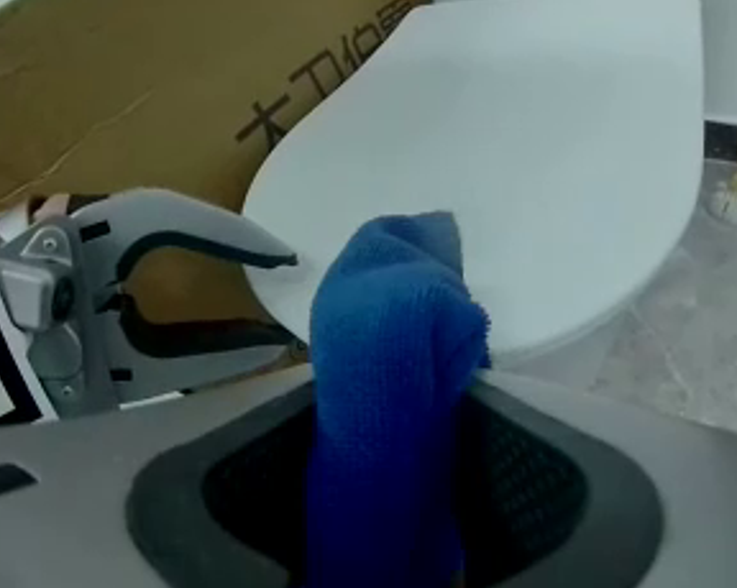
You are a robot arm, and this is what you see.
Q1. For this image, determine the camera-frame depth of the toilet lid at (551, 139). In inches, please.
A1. About 9.3 inches.

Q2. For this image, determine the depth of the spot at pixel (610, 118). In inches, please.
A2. About 8.6 inches.

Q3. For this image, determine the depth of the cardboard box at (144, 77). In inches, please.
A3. About 11.0 inches.

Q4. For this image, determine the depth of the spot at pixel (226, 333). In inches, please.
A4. About 8.5 inches.

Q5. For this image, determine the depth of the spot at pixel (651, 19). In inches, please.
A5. About 9.3 inches.

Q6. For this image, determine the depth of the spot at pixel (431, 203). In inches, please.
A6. About 10.0 inches.

